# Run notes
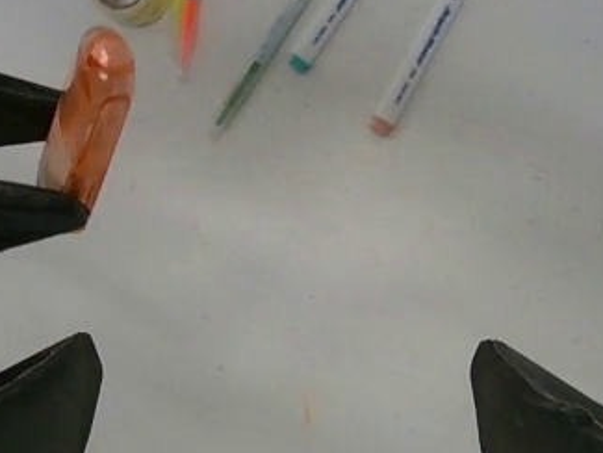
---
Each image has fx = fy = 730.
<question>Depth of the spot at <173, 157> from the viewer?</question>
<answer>About 473 millimeters.</answer>
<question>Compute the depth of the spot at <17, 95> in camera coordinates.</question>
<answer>About 206 millimeters.</answer>
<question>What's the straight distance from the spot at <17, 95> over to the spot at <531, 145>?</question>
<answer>About 235 millimeters.</answer>
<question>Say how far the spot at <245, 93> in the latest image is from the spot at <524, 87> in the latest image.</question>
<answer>About 170 millimeters.</answer>
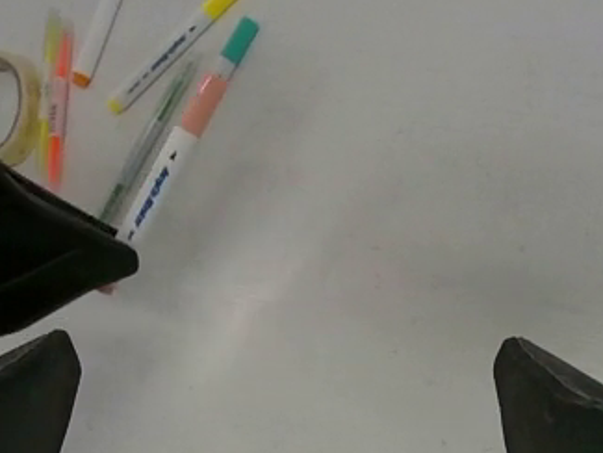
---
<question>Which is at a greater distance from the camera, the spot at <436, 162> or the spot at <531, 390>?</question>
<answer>The spot at <436, 162>.</answer>
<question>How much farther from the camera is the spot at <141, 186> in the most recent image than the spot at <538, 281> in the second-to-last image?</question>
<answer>149 millimeters.</answer>
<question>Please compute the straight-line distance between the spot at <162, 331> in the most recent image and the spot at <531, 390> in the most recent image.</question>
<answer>About 334 millimeters.</answer>
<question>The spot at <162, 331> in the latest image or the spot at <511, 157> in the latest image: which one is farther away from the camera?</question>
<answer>The spot at <162, 331> in the latest image.</answer>
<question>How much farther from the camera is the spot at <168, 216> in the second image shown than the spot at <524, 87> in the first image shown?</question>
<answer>108 millimeters.</answer>
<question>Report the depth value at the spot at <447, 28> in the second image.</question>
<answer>About 417 millimeters.</answer>
